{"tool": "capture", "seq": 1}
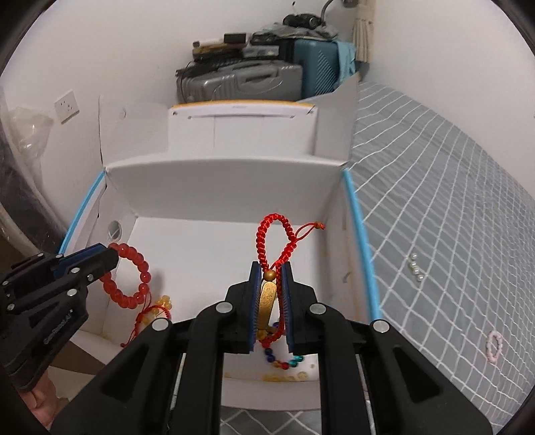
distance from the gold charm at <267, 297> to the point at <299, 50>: 0.91m.
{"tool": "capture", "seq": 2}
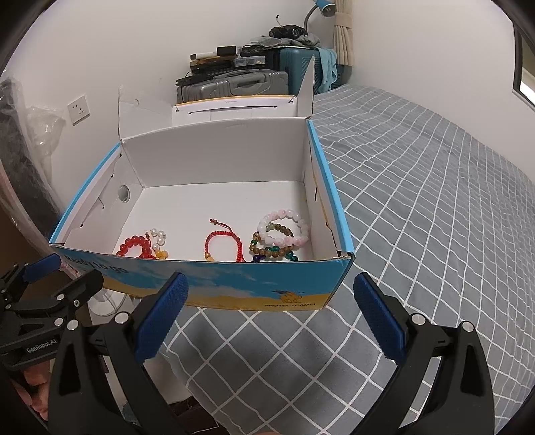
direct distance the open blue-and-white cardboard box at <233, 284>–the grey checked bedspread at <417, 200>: 0.39m.
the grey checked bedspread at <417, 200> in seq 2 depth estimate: 0.35m.
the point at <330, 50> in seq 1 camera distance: 0.65m.
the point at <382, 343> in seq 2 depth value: 0.07m.
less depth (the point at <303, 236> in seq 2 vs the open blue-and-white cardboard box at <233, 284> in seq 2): The open blue-and-white cardboard box at <233, 284> in seq 2.
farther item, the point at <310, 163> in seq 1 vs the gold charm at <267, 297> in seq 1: The point at <310, 163> in seq 1.
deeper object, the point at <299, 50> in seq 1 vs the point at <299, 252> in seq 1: The point at <299, 50> in seq 1.
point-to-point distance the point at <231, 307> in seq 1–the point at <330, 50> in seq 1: 0.99m.
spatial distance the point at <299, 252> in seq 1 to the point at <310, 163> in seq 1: 0.13m.
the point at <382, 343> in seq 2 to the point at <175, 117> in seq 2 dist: 0.62m.
